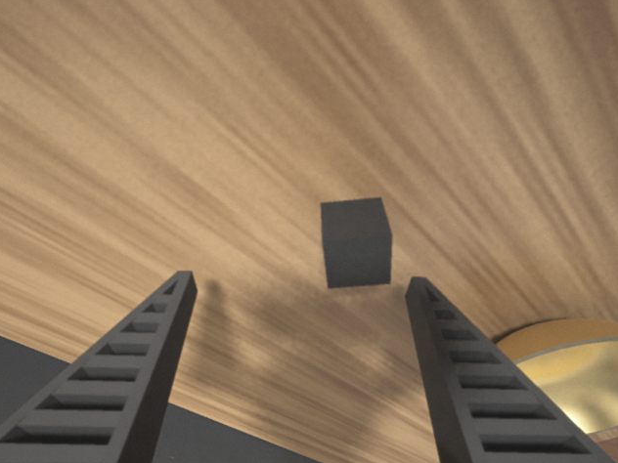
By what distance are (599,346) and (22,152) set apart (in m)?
0.244

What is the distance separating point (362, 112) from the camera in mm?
97

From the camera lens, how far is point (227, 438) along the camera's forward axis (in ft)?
0.798

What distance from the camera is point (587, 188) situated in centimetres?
11.2

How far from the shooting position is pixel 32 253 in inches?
5.17

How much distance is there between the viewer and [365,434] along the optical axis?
0.765 feet

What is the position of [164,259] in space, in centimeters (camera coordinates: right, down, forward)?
(-5.6, 1.1, 13.3)

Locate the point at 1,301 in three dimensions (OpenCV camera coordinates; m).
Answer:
(-0.135, 0.031, 0.149)

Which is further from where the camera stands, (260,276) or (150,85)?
(260,276)

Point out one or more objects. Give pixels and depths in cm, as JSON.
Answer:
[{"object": "bowl", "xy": [573, 369], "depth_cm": 17.4}, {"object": "cube", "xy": [356, 242], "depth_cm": 10.0}]

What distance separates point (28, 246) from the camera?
0.129 meters

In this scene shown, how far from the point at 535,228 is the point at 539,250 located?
0.012 m

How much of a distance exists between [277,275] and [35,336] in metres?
0.127

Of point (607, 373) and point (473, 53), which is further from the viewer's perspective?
point (607, 373)

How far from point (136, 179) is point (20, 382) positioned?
0.571ft

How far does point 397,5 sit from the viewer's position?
3.20 inches

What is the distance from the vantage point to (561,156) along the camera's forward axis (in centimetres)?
10.5

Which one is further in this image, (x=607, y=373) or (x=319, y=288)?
(x=607, y=373)
